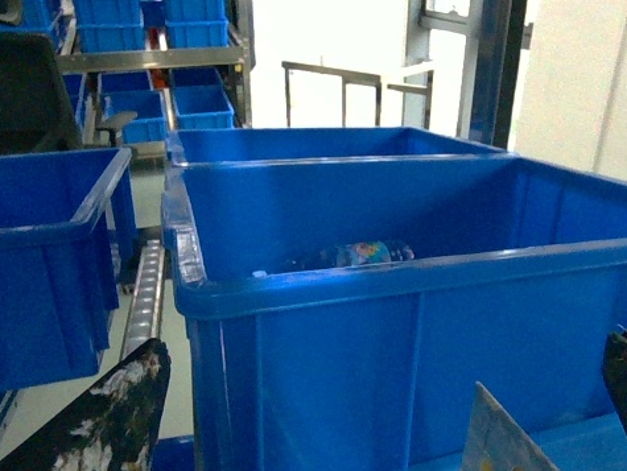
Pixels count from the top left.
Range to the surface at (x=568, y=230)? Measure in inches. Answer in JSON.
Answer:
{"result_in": 24.3}
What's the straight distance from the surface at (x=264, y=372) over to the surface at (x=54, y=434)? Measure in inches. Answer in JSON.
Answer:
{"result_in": 9.3}
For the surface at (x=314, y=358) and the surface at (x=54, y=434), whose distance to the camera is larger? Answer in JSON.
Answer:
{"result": "surface at (x=314, y=358)"}
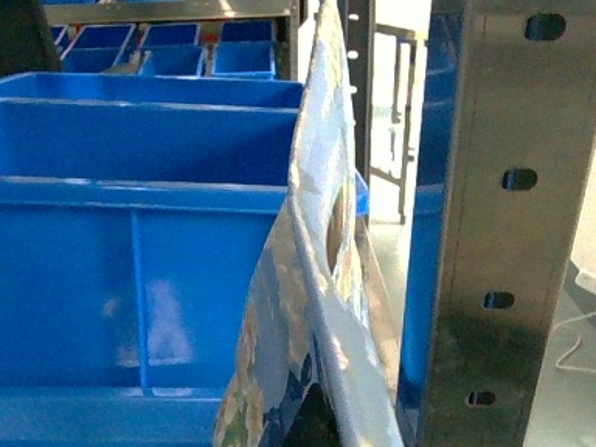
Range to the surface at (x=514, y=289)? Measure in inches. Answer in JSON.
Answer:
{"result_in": 9.3}
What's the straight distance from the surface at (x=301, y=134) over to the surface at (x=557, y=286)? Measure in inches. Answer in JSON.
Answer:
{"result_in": 6.3}
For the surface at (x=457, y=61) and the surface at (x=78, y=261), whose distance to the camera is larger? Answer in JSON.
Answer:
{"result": "surface at (x=78, y=261)"}
